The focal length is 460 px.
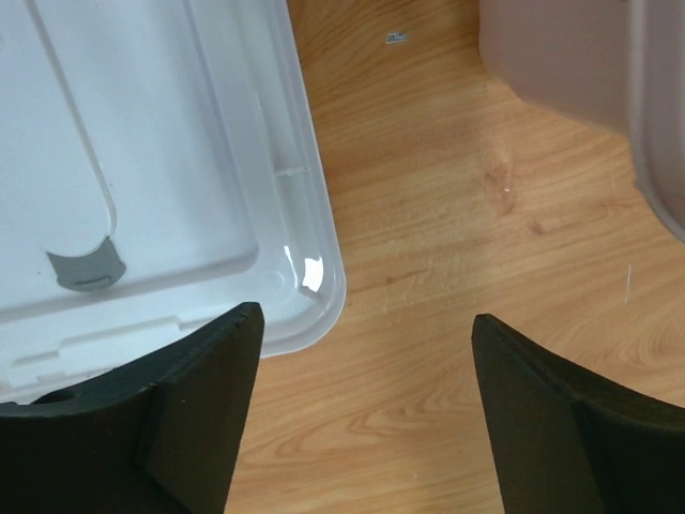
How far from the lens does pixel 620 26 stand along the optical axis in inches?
3.25

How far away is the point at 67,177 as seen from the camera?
19.4 cm

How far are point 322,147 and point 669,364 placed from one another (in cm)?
23.9

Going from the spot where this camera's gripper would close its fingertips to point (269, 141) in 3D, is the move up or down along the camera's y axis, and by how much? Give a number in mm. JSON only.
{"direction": "up", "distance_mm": 67}

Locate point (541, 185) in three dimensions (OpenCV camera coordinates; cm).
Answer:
(9.4, -3.4, 21.5)

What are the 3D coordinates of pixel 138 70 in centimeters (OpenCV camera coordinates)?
(-7.9, -7.2, 18.3)

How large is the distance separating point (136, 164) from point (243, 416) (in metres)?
0.117

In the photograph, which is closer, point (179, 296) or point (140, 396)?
point (140, 396)

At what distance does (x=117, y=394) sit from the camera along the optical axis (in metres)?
0.079

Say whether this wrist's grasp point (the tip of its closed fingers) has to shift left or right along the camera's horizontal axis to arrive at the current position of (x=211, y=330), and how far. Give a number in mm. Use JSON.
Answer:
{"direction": "left", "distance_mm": 41}

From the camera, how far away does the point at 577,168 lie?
213 millimetres

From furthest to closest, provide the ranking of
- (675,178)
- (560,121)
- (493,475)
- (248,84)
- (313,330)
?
(493,475), (313,330), (560,121), (248,84), (675,178)

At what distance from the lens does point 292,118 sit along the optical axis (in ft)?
0.613

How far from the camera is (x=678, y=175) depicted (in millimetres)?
65

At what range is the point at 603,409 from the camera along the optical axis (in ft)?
0.234

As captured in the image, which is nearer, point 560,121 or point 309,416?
point 560,121

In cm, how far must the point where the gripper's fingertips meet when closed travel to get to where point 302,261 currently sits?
7.1

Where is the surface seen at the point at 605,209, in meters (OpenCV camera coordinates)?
(0.130, -0.024, 0.222)

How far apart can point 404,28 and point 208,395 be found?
0.517ft

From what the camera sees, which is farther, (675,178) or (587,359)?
(587,359)

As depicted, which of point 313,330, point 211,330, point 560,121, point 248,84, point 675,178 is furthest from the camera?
point 313,330

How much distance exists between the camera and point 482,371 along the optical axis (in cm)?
13.6

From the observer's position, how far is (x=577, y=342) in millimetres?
250

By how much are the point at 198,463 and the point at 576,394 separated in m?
0.078

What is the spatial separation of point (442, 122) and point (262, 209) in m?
0.087

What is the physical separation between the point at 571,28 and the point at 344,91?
0.342ft

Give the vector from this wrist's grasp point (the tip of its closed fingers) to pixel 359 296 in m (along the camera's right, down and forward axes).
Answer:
(0.001, -0.001, 0.079)
